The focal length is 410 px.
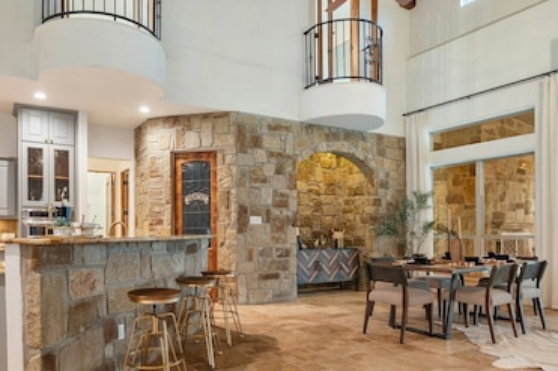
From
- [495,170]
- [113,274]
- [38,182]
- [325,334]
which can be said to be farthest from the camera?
[495,170]

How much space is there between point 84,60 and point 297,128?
3596 millimetres

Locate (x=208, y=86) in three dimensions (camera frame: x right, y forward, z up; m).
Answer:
(-1.06, 6.01, 1.40)

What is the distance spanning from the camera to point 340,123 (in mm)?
7271

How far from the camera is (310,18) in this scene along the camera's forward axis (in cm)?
729

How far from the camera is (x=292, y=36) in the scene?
702 cm

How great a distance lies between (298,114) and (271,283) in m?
2.75

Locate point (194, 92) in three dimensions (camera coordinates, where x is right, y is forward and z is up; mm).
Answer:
(-1225, 5855, 1298)

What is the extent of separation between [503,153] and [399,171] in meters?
1.67

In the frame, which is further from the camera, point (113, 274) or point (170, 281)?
point (170, 281)

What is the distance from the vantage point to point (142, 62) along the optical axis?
15.0ft

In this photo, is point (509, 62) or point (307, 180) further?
point (307, 180)

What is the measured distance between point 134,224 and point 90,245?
169 inches

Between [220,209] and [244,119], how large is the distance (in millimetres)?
1407

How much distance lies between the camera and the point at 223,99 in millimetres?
6146

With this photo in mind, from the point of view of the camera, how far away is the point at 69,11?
4594 millimetres

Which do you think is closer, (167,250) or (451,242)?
(167,250)

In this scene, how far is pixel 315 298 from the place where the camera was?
686 cm

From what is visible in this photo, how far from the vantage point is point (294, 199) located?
6760 mm

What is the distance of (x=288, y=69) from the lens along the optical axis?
22.7 ft

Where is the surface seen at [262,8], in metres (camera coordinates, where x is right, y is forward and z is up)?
(-0.33, 6.73, 2.69)

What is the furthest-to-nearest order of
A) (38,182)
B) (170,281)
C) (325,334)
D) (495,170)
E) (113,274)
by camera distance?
(495,170) > (38,182) > (325,334) > (170,281) > (113,274)

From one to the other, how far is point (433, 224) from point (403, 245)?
0.63 m
